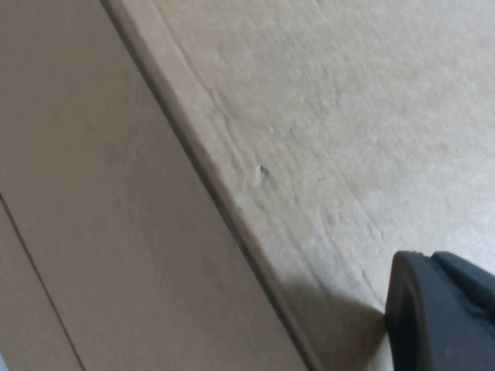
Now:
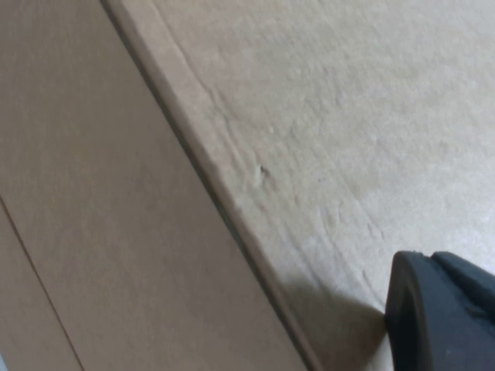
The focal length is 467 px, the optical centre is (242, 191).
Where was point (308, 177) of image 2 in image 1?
[308, 177]
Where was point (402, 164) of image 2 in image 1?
[402, 164]
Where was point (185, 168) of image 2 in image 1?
[185, 167]
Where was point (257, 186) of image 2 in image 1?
[256, 186]
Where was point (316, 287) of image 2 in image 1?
[316, 286]
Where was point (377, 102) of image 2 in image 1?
[376, 103]
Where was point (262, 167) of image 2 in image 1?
[262, 166]
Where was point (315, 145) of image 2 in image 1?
[315, 145]
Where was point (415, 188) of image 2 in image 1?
[415, 188]
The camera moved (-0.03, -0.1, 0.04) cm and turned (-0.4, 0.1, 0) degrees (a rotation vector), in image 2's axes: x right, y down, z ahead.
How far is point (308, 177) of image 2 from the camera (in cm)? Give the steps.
In image 1: (308, 177)
Lens distortion: small
Corrected for the turn = (308, 177) rotated by (0.4, -0.1, 0) degrees = (307, 174)
Shift in y = 174 − 177 = -3 px, too small to triangulate
Estimated depth ≈ 14.2 cm
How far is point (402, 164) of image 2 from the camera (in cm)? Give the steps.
In image 1: (402, 164)
Lens distortion: small
Corrected for the turn = (402, 164) rotated by (0.4, -0.1, 0) degrees = (401, 161)
Shift in y = 161 − 164 = -3 px, too small to triangulate
Estimated depth ≈ 17.8 cm
